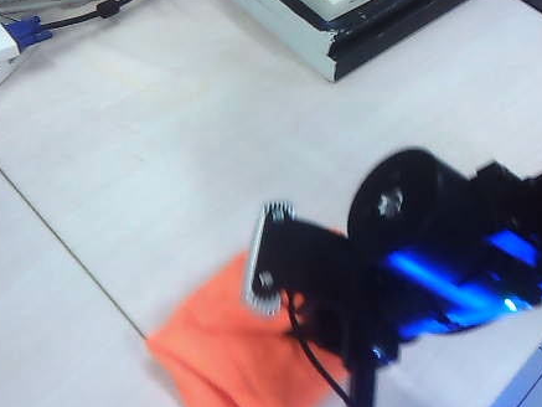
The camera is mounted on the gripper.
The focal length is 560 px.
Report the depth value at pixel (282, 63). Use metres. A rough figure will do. 0.63m.
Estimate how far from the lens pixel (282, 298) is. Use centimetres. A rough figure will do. 33cm.
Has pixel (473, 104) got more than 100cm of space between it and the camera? No.
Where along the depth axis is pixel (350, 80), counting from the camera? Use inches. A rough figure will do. 25in.
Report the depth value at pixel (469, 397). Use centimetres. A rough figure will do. 44cm.
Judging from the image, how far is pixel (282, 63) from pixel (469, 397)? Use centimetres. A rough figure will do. 39cm.
